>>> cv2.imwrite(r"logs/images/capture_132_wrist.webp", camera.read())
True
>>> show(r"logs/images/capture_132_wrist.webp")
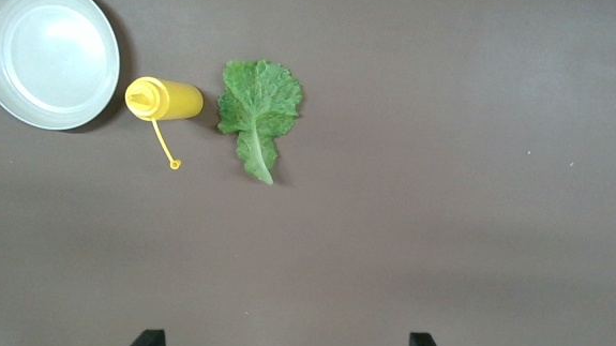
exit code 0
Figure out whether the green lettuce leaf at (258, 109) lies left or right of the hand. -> left
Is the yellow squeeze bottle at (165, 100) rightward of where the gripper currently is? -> No.
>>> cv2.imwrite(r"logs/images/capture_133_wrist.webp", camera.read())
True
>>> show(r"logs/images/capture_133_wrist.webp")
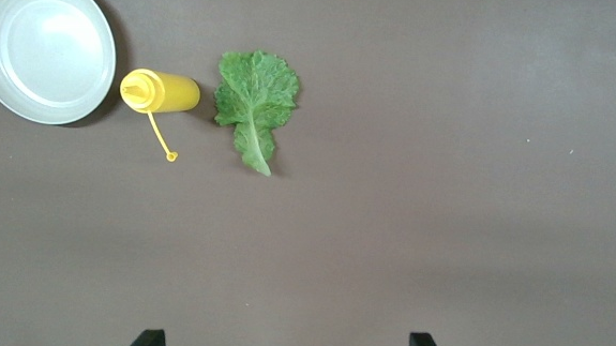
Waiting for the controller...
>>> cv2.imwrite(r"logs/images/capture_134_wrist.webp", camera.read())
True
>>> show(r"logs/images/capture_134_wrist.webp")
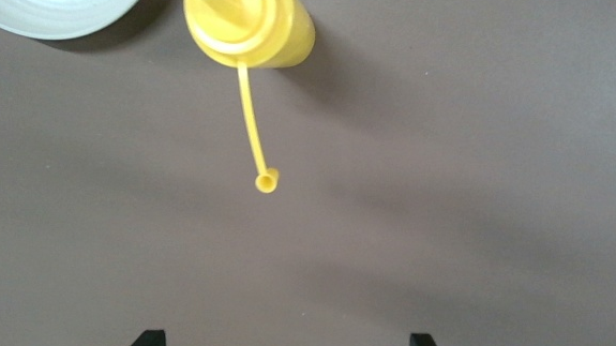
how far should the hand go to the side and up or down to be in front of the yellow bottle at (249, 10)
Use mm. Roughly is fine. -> left by 17 and up by 132
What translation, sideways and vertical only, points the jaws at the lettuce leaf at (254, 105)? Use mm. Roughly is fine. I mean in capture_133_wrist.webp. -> left by 74 and up by 130
